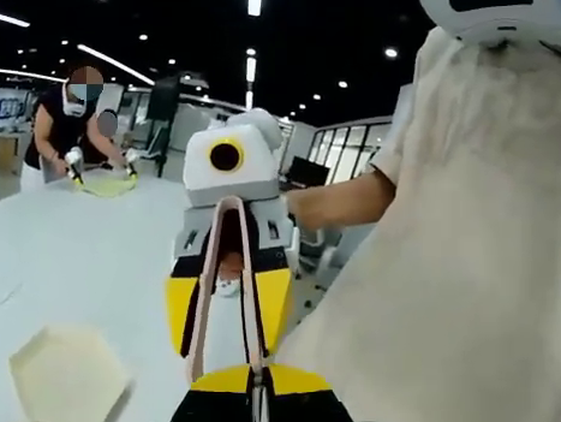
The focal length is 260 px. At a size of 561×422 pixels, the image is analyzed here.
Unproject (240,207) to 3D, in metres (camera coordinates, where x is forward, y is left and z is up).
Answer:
(0.192, 0.030, 0.003)

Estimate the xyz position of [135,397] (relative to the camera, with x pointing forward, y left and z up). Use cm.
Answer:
(26.9, 22.4, -28.6)

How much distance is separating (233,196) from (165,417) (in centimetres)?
34.9

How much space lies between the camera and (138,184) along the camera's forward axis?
140.3 centimetres

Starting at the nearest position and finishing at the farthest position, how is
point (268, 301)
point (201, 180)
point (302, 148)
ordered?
point (268, 301) < point (201, 180) < point (302, 148)

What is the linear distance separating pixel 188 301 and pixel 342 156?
5.632 meters

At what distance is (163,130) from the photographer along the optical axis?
72.28 inches

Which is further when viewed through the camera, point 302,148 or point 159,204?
point 302,148

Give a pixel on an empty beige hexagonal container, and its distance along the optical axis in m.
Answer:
(69, 378), 0.228 m

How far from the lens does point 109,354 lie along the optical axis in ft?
0.982

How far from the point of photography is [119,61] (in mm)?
4022

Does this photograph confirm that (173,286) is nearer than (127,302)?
Yes

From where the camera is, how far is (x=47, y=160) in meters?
0.935

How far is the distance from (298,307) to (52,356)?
1915 mm

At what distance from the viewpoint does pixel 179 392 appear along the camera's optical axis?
12.43 inches

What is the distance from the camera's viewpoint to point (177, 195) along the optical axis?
1414 millimetres

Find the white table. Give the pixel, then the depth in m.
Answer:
(69, 250), 0.543 m

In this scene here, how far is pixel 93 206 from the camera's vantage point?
0.887 meters

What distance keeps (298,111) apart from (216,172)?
20.445 feet

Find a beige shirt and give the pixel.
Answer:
[465,285]
